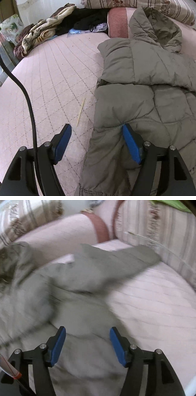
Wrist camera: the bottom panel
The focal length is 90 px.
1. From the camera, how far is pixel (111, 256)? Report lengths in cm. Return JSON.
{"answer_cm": 23.2}
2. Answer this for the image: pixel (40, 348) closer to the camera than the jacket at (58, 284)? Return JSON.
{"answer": true}
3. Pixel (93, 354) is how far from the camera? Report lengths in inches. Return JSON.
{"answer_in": 4.0}
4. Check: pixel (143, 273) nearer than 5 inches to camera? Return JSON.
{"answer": false}
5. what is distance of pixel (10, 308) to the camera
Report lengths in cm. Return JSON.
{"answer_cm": 18.1}
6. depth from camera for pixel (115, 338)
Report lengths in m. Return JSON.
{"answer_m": 0.092}
